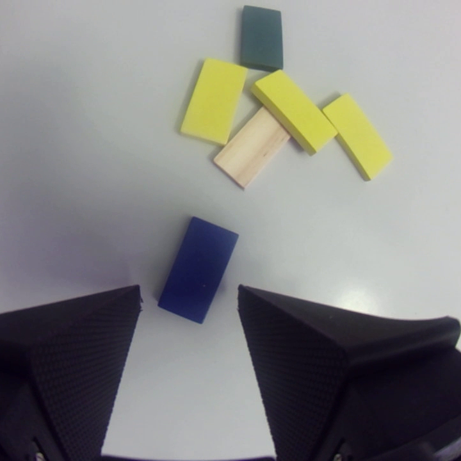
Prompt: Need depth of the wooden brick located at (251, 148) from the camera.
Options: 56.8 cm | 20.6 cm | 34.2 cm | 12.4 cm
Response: 12.4 cm

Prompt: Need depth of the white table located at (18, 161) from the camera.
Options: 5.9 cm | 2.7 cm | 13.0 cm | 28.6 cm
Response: 13.0 cm

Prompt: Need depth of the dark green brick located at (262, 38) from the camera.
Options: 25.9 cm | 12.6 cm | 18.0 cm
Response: 12.6 cm

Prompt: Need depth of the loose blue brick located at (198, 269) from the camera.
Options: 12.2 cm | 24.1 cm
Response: 12.2 cm

